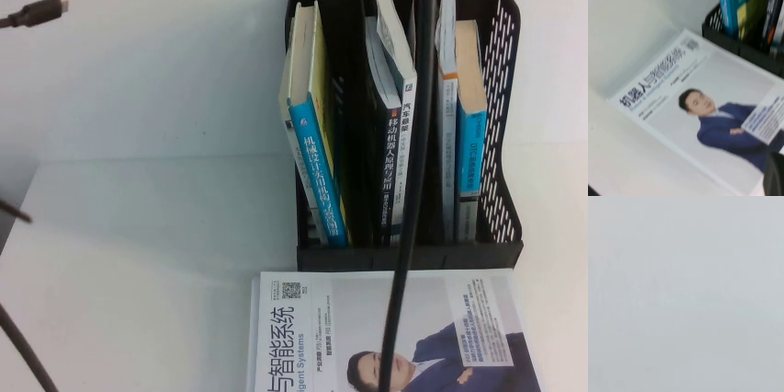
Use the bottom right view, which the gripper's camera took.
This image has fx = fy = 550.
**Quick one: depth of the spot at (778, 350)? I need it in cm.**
46.5 cm or so.

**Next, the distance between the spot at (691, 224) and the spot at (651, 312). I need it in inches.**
Somewhere around 2.9 in.

